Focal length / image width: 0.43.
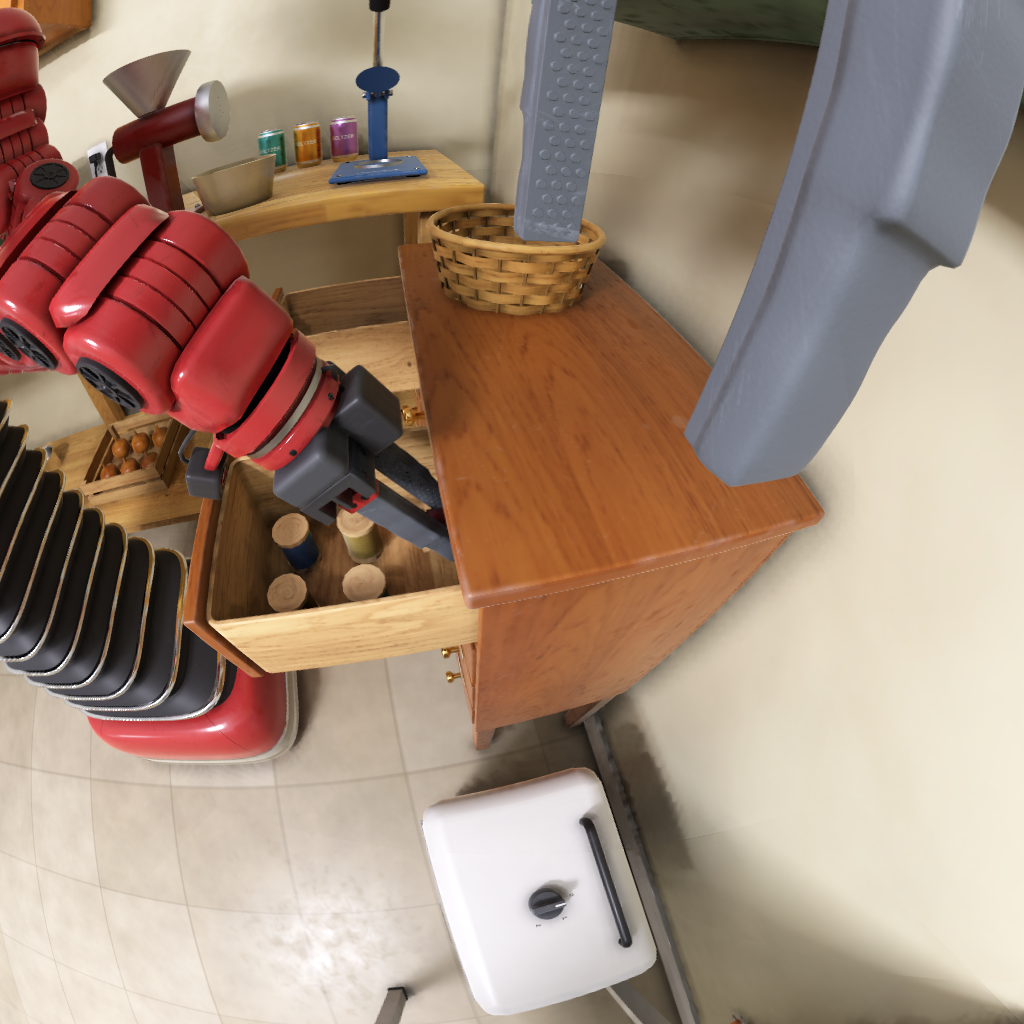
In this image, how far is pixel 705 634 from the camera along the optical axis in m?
0.457

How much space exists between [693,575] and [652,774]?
1.684 ft

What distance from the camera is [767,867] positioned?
325 mm

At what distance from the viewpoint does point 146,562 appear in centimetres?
62.5

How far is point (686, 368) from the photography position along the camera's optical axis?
35.0 cm

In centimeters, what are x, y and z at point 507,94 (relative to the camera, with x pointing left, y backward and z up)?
(1.1, -69.4, 98.2)

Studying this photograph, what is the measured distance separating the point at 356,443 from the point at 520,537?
98 millimetres

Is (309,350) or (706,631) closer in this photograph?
(309,350)

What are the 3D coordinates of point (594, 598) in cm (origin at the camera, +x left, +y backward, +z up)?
(-5.4, -27.7, -5.6)

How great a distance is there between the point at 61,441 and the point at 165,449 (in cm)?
76.6

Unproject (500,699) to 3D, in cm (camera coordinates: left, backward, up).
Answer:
(1.3, -45.1, -20.7)

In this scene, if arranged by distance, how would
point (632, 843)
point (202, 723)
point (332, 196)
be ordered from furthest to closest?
point (632, 843), point (202, 723), point (332, 196)

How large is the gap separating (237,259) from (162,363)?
57 millimetres

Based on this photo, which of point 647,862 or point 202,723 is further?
point 647,862

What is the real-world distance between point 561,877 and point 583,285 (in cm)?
62.8

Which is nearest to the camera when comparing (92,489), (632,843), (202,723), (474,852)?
(474,852)

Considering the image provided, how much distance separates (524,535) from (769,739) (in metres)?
0.359

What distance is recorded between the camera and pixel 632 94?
342mm

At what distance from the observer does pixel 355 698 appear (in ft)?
2.926

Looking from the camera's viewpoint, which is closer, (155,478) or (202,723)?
(202,723)

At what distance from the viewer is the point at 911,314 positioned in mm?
169

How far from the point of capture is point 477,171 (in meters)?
0.924

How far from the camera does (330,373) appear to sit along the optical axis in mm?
194
